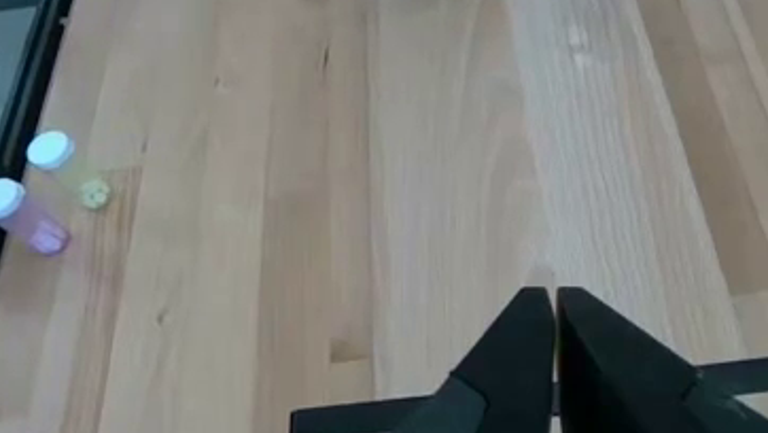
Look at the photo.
Query: If I draw an arrow from the pink bottle near x=5, y=206 to the gripper, does it point left or right?
Result: Right.
Query: If this photo were cut into a left photo and a right photo, which one, right or left, would the pink bottle near x=5, y=206 mostly fit into?
Result: Left.
